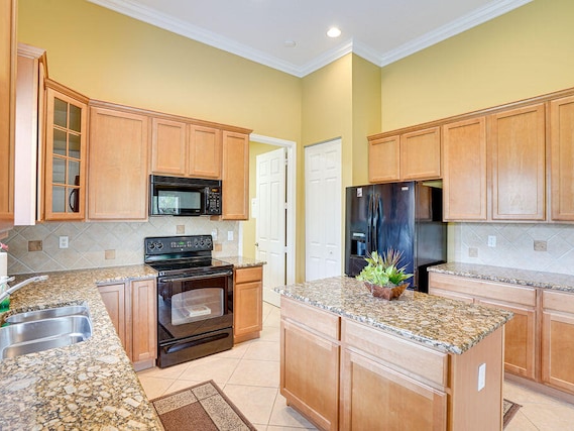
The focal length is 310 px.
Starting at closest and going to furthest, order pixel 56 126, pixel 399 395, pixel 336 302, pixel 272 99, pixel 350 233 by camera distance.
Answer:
pixel 399 395, pixel 336 302, pixel 56 126, pixel 350 233, pixel 272 99

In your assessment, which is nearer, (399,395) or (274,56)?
(399,395)

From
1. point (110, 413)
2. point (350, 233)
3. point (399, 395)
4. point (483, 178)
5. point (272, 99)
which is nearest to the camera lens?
point (110, 413)

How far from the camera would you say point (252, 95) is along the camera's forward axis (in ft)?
13.4

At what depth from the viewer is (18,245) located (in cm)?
264

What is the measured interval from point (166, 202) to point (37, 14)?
192cm

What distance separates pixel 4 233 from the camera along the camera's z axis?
89cm

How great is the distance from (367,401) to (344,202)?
2475 millimetres

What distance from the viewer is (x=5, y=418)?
0.83 meters

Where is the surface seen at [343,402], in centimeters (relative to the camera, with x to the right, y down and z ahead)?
(32, 104, 174)

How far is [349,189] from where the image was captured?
3.61m

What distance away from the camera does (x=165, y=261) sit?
328 cm

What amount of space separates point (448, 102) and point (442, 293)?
7.08 ft

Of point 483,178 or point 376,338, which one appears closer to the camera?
point 376,338

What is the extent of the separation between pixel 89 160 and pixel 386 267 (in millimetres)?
2557

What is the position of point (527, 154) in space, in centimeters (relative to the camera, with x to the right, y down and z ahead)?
(208, -52, 267)

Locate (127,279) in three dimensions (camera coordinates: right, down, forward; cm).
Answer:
(-133, 53, 264)

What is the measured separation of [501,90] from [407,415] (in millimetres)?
3227

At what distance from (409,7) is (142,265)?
374cm

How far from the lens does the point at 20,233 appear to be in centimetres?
266

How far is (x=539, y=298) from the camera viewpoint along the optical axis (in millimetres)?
2418

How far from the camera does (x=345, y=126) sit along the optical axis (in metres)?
3.85

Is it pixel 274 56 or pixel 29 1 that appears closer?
pixel 29 1
